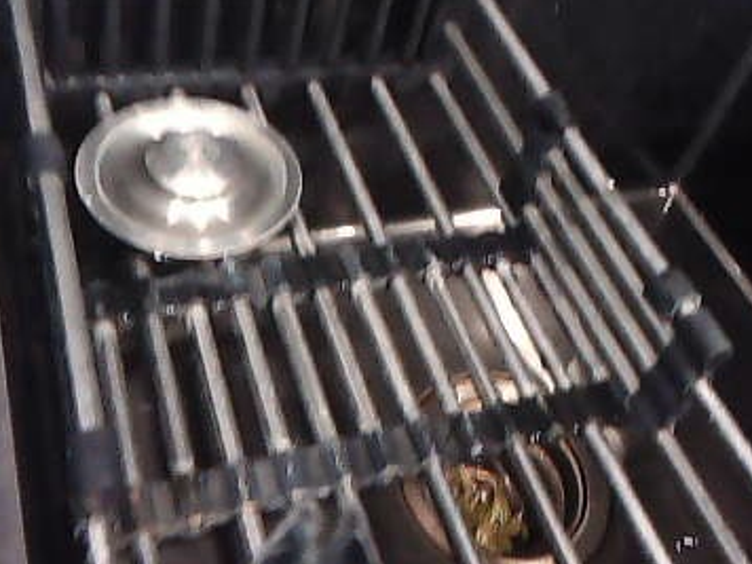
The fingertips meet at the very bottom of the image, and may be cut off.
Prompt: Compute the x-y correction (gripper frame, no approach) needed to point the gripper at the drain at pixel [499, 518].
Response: right 0.046 m; down 0.313 m

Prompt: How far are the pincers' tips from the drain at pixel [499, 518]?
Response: ~0.418 m

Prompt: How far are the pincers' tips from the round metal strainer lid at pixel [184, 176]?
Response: ~0.287 m

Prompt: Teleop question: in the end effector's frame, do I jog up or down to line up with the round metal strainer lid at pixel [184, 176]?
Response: down

